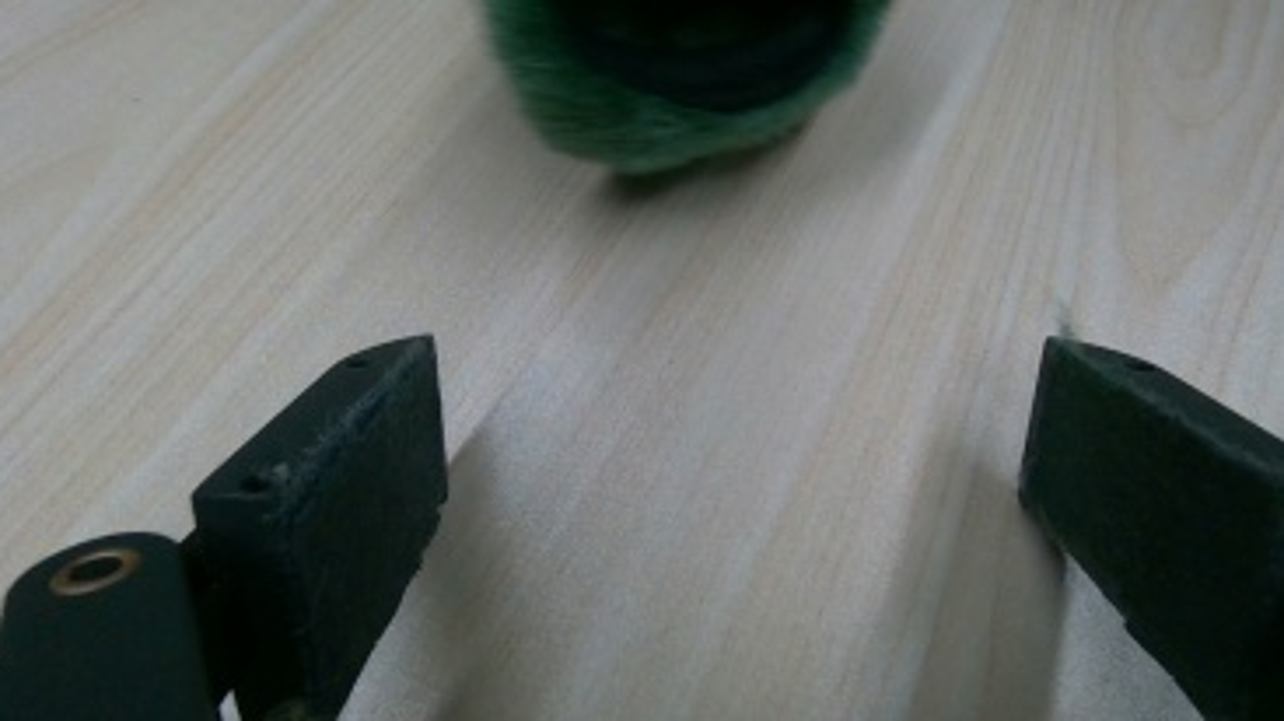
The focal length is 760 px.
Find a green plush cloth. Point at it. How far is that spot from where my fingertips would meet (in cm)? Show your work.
Where the fingertips would meet: pixel (733, 386), depth ≈ 11.4 cm
Green plush cloth: pixel (687, 26), depth ≈ 10.5 cm
Forward = object depth − fingertip depth = 10.5 − 11.4 = -0.9 cm
Right of the fingertips ≈ -0.7 cm
Down from the fingertips ≈ -5.0 cm
Distance = √(forward² + right² + down²) = √((-0.9)² + (-0.7)² + (-5.0)²) = 5.1 cm
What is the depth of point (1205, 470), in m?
0.066
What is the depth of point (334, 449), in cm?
6.6
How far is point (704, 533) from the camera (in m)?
0.101
